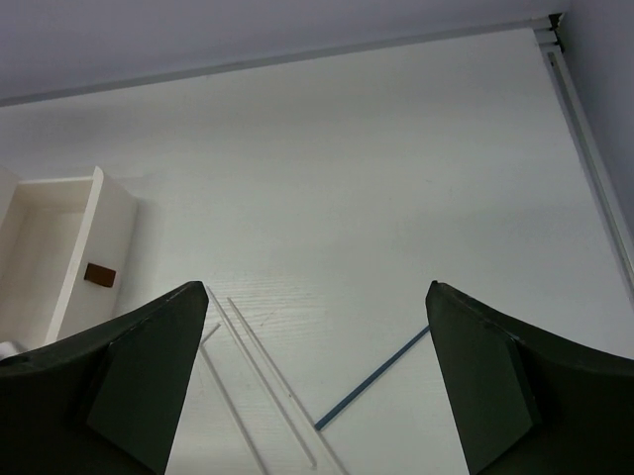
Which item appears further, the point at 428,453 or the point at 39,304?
the point at 39,304

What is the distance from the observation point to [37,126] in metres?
0.654

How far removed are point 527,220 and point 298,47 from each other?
0.434 m

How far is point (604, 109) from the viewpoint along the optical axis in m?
0.494

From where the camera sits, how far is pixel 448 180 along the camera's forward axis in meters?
0.481

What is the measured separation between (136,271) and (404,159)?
37.6 centimetres

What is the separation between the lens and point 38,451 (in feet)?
0.211

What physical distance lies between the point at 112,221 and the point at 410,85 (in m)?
0.445

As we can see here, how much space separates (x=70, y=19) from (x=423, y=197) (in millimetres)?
581

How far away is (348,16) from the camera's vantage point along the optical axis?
1.920 feet

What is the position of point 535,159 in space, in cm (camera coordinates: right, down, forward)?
(27.1, -9.3, 47.3)

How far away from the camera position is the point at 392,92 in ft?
1.821

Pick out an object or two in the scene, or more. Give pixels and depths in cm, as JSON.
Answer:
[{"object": "blue chopstick", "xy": [369, 380], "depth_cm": 40.0}]

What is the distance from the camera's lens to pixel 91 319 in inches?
17.75

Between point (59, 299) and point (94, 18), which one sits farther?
point (94, 18)

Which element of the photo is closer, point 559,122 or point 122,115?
point 559,122

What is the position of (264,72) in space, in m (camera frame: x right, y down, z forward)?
(-0.076, -0.258, 0.613)

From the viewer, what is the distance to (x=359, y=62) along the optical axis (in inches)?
23.25
